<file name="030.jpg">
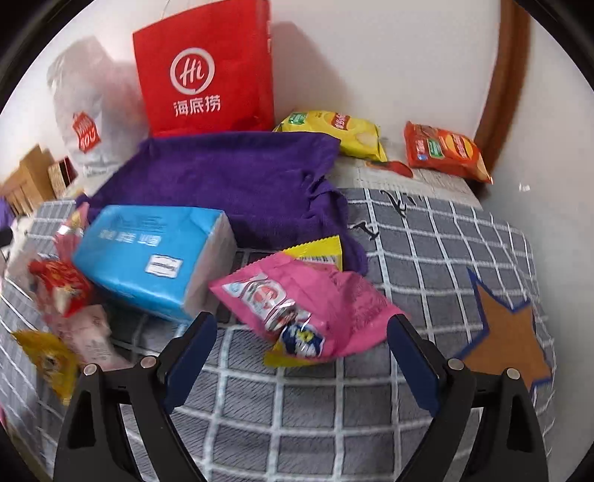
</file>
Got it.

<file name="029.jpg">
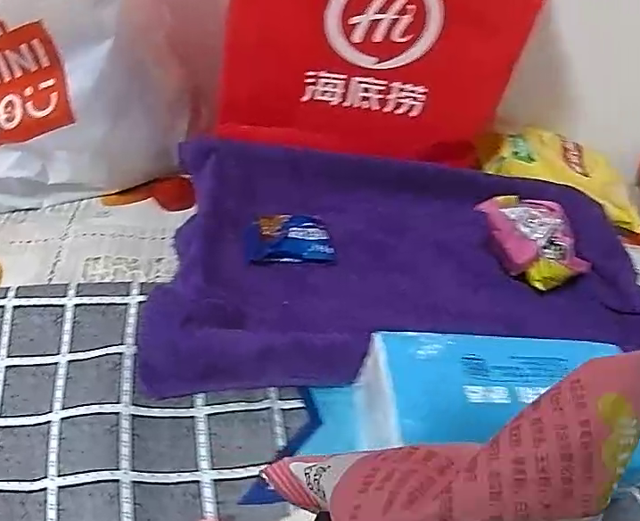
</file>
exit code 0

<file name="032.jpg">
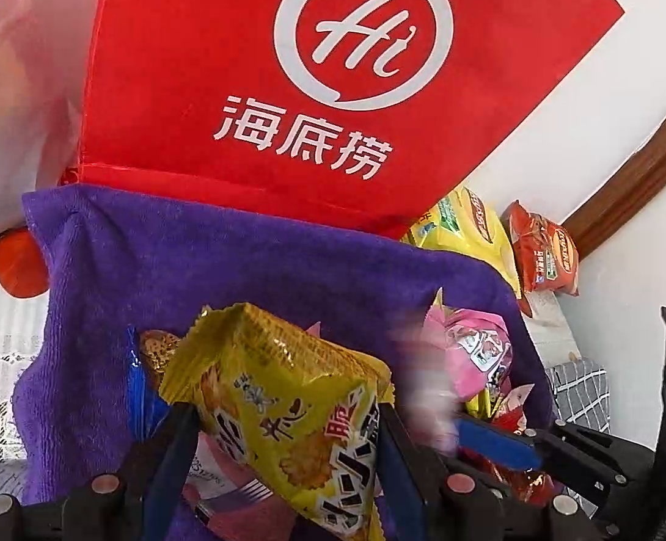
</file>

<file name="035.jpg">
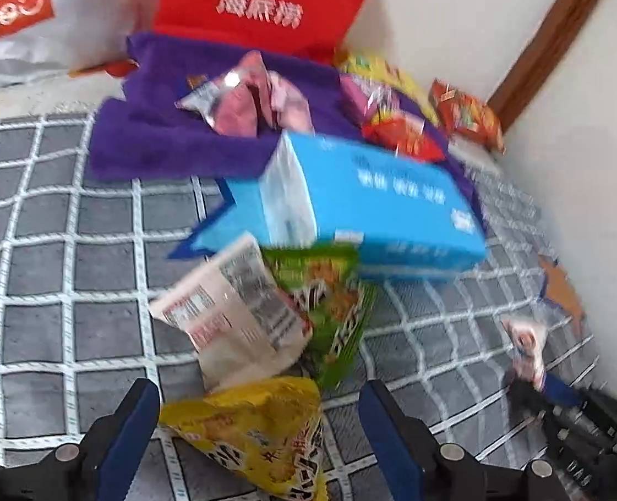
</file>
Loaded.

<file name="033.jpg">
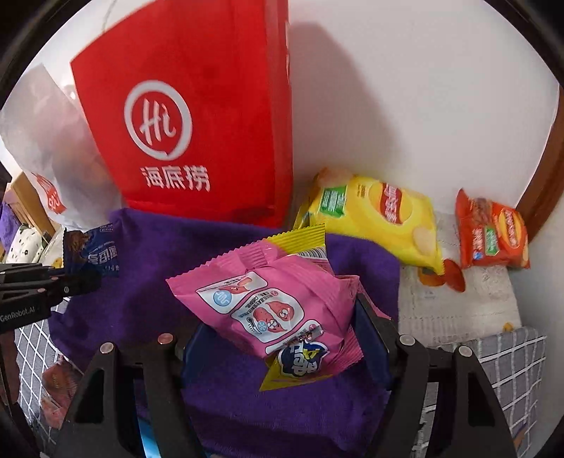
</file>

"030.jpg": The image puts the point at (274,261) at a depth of 16.1 centimetres.
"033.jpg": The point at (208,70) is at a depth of 11.3 centimetres.
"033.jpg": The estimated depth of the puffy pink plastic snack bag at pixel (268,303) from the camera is 9.1 centimetres.
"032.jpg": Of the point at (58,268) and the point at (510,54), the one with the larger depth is the point at (510,54).
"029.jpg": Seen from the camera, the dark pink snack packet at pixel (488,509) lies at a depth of 7.8 centimetres.
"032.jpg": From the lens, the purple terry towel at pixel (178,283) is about 19.2 centimetres away.
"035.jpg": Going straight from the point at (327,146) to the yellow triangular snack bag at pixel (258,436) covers 17.4 centimetres.
